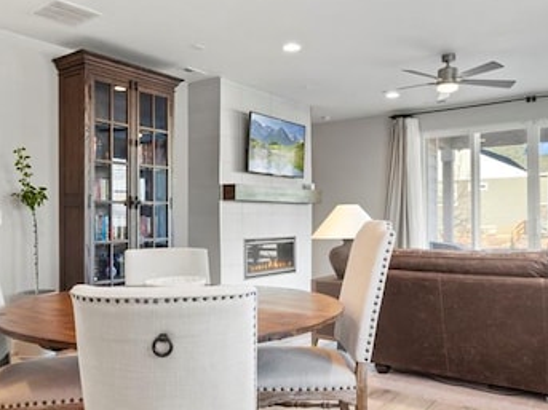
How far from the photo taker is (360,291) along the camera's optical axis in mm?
2155

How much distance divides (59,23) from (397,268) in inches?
115

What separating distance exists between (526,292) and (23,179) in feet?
11.6

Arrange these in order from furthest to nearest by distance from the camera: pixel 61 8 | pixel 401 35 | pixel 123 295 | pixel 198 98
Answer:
1. pixel 198 98
2. pixel 401 35
3. pixel 61 8
4. pixel 123 295

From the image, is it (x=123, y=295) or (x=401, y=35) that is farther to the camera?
(x=401, y=35)

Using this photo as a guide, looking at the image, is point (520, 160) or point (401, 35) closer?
point (401, 35)

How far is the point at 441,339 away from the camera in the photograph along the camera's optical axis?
317 cm

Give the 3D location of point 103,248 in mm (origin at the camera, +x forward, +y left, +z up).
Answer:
(4261, 1439, -362)

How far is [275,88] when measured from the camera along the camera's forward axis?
592cm

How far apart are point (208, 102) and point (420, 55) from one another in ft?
7.08

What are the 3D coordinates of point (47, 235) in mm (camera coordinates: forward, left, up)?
(4135, 1862, -249)

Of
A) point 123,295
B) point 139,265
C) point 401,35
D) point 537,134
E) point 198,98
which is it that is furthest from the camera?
point 537,134

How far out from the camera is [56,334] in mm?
1576

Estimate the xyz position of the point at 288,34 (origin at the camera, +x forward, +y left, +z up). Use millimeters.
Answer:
(4152, -104, 1353)

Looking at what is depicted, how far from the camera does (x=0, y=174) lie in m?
3.81

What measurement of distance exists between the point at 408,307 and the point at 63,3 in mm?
2972

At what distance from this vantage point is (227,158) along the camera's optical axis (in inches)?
216

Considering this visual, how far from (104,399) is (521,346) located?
2.51 meters

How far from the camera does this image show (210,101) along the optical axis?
5492 millimetres

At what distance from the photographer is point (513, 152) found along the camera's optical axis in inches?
270

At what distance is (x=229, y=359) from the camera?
48.4 inches

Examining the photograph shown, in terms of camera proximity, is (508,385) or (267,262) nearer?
(508,385)

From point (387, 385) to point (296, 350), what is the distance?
1268mm
